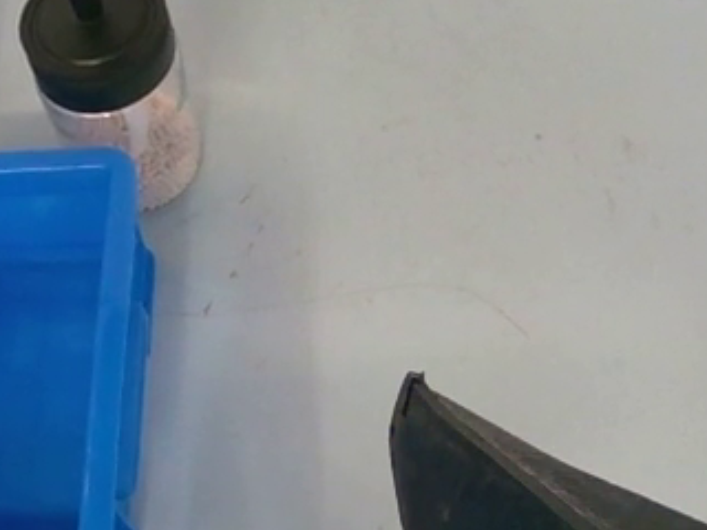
Input: In this picture, how far from the camera is pixel (65, 239)? (Unit: centimeters)
Output: 42.0 centimetres.
Input: distance from camera to pixel (460, 76)? (Unit: centimeters)
Output: 49.6 centimetres.
Input: Depth-wise, how much farther is pixel (606, 215) than pixel (131, 356)? (Unit: centimeters)
Output: 10.6 centimetres.
Input: Can you tell if pixel (191, 91) is more than 27 centimetres away from the camera?
Output: Yes.
Input: Compute the depth of pixel (215, 133) in camera coordinates. (Unit: centimeters)
Output: 47.9 centimetres.
